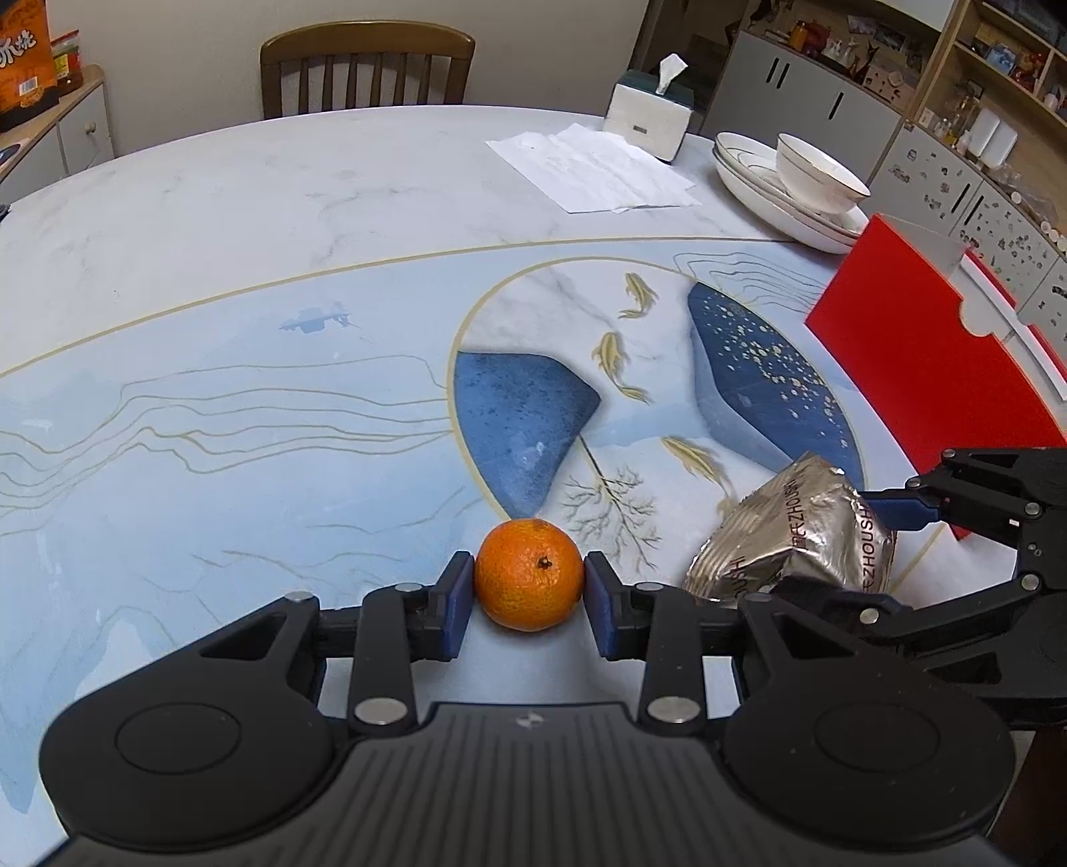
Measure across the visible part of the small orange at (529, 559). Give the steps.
Real span ≈ 3.5 cm
Edge pixels: (529, 519), (529, 633)
Apparent span = 633 − 519 = 114 px
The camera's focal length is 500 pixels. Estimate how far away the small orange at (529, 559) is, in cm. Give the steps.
Depth = focal length × real span ÷ apparent span = 500 × 3.5 ÷ 114 = 15.4 cm
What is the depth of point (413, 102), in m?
0.92
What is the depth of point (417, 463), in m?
0.20
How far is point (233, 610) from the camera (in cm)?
14.9
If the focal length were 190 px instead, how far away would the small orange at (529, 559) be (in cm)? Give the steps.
Depth = focal length × real span ÷ apparent span = 190 × 3.5 ÷ 114 = 5.8 cm
